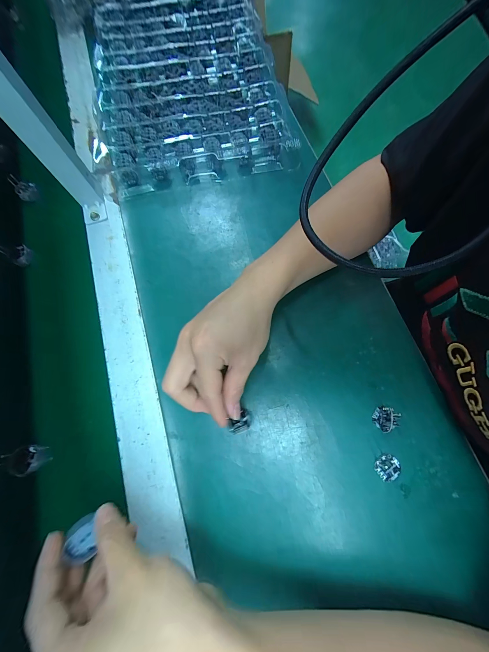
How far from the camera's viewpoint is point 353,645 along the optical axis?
0.176 metres

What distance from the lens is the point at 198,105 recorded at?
393 millimetres

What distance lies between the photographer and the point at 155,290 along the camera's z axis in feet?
1.100

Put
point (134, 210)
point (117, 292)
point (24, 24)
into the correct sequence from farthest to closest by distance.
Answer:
1. point (24, 24)
2. point (134, 210)
3. point (117, 292)

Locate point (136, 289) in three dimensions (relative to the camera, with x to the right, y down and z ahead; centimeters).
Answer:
(-13.6, -4.7, 33.7)

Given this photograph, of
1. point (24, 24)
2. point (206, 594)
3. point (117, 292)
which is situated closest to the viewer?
point (206, 594)

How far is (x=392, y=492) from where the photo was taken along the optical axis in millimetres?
248

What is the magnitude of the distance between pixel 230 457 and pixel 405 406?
0.645 feet

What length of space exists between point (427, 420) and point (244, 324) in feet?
0.743

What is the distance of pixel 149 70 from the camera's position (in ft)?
1.425

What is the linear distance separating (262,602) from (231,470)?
0.372ft

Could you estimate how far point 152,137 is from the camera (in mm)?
383

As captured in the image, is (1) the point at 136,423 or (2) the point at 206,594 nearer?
(2) the point at 206,594

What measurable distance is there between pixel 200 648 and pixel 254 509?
110mm

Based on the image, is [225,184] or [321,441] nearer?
[321,441]

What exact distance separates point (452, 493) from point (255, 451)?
0.201m

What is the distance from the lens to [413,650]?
17.8cm

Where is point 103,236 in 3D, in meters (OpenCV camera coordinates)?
(-0.193, -0.125, 0.366)

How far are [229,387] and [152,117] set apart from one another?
1.410 feet

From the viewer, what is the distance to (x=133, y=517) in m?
0.259

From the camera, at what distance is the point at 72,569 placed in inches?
8.22

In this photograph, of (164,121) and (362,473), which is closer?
(362,473)

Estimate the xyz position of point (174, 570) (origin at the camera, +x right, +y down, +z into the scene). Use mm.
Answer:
(-50, 177, 191)
